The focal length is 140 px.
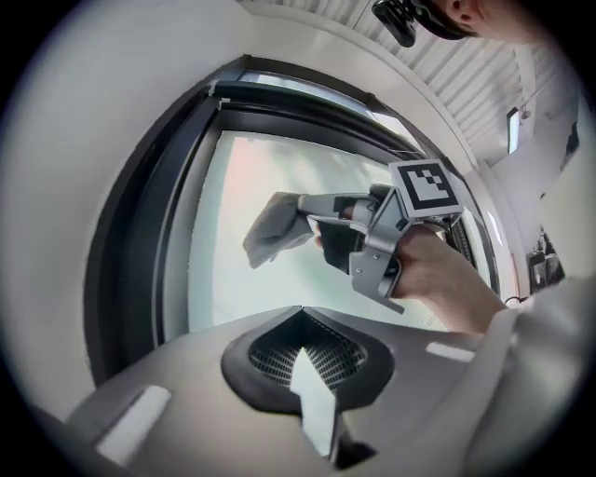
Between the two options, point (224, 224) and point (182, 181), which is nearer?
point (182, 181)

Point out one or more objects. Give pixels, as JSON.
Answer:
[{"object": "window glass", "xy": [234, 187]}]

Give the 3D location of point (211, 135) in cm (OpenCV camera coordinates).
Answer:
(-15.9, -18.6, 20.0)

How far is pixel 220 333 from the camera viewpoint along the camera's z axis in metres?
0.061

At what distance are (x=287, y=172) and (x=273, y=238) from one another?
0.185 meters

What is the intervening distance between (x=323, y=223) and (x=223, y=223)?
0.520ft

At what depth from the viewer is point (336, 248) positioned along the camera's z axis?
16.4 cm

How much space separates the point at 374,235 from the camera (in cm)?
12.5

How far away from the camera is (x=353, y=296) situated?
239 mm

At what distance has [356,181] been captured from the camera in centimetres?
34.9

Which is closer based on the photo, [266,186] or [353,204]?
[353,204]

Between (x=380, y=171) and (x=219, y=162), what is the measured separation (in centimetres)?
47.2

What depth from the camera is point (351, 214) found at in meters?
0.147

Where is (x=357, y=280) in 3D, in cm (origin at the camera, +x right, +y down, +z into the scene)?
(6.1, 4.6, 13.9)

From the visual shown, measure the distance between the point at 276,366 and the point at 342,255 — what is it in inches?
5.06

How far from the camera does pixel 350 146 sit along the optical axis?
36.0 centimetres

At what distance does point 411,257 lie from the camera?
123 mm

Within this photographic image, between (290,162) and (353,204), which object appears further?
(290,162)
